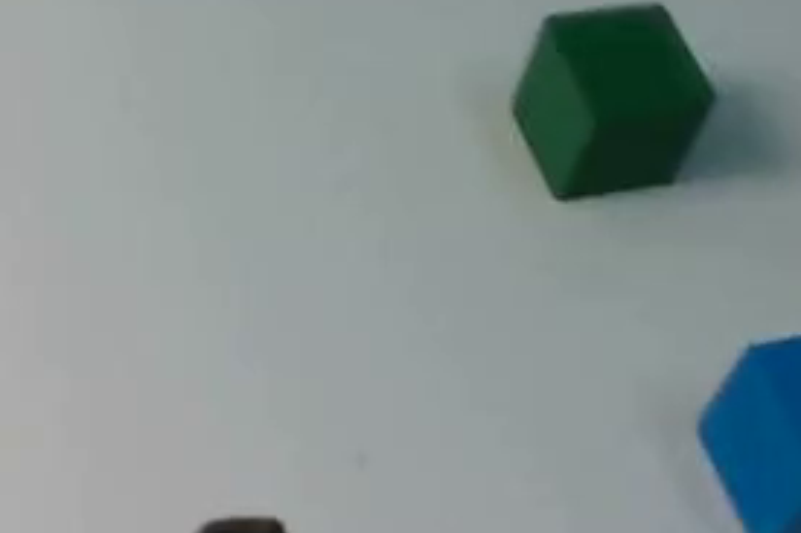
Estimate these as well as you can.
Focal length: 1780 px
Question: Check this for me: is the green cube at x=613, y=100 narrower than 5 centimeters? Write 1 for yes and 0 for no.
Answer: 0

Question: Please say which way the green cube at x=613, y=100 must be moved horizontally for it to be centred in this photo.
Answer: left

